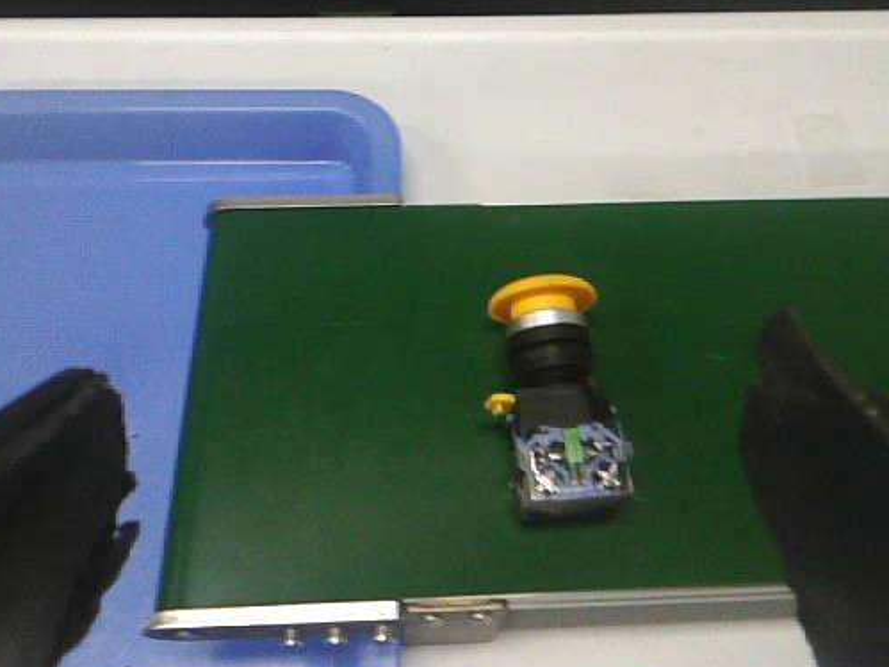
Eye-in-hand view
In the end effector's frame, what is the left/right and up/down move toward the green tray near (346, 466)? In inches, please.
left by 1.1in, then down by 4.3in
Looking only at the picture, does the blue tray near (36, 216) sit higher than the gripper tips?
yes
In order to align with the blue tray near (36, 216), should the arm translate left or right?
left
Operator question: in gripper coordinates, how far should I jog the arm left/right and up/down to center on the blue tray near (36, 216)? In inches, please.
left by 7.2in, then down by 2.8in
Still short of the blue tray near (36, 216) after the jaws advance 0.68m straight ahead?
no
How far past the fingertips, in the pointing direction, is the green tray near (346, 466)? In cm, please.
15.1cm
